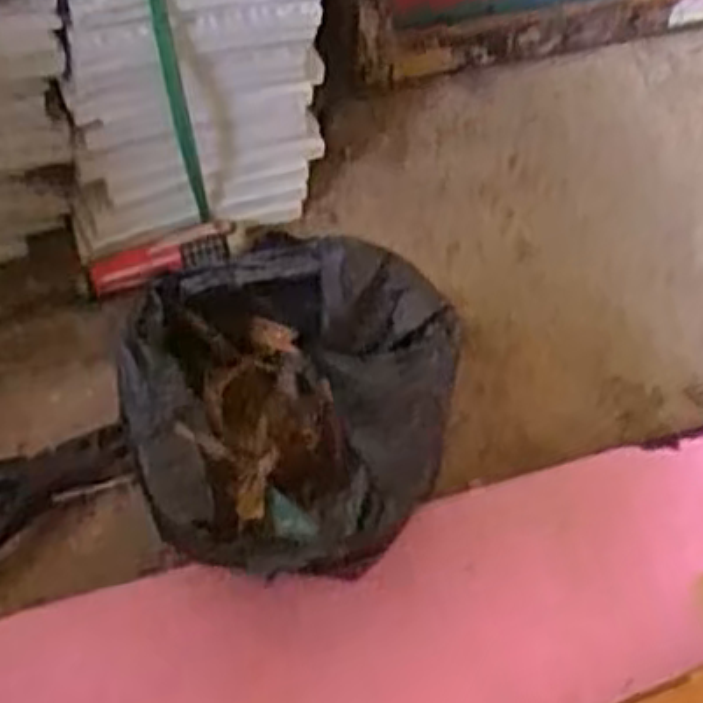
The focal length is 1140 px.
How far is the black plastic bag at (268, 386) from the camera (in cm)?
60.4
